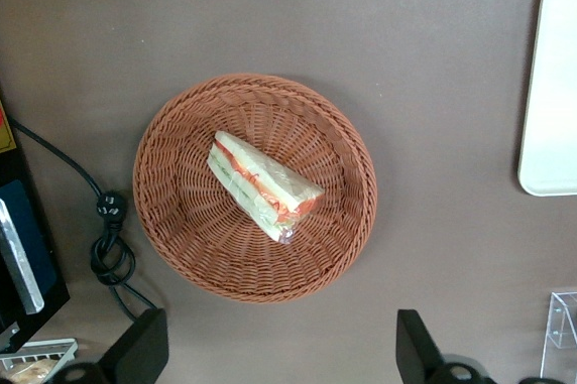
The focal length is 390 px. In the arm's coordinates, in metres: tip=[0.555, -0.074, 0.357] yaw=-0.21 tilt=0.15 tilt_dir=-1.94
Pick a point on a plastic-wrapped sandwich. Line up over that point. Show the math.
Plastic-wrapped sandwich: pixel (274, 195)
Going straight down, the gripper lands at: (309, 145)
Error right in the image ≈ -0.037 m
Error up in the image ≈ -0.039 m
Image right, in the arm's axes = (cos(yaw), sin(yaw)) = (cos(-0.21), sin(-0.21)) = (0.978, -0.208)
Image up, in the arm's axes = (-sin(yaw), cos(yaw)) = (0.208, 0.978)
Move = error right × image right + error up × image up = -0.037 × (0.978, -0.208) + (-0.039) × (0.208, 0.978) = (-0.044, -0.030) m
New position = tip + move = (0.555, -0.074) + (-0.044, -0.030) = (0.511, -0.104) m
Length of the move = √((-0.044)² + (-0.030)²) = 0.053 m
Lined up before the move (within 0.02 m)? 0.053 ≥ 0.02, so no
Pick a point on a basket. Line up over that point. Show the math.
Basket: pixel (196, 227)
Going straight down, the gripper lands at: (309, 145)
Error right in the image ≈ -0.156 m
Error up in the image ≈ -0.112 m
Image right, in the arm's axes = (cos(yaw), sin(yaw)) = (cos(-0.21), sin(-0.21)) = (0.978, -0.208)
Image up, in the arm's axes = (-sin(yaw), cos(yaw)) = (0.208, 0.978)
Move = error right × image right + error up × image up = -0.156 × (0.978, -0.208) + (-0.112) × (0.208, 0.978) = (-0.176, -0.077) m
New position = tip + move = (0.555, -0.074) + (-0.176, -0.077) = (0.379, -0.151) m
Length of the move = √((-0.176)² + (-0.077)²) = 0.192 m
Lined up before the move (within 0.02 m)? 0.192 ≥ 0.02, so no
